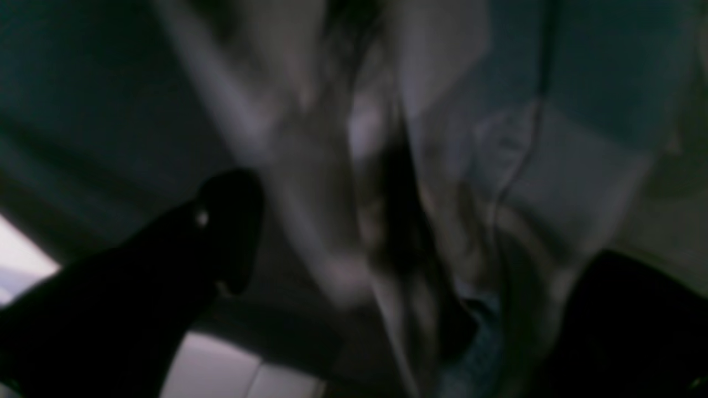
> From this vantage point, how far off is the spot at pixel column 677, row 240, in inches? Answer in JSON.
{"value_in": 4.9}
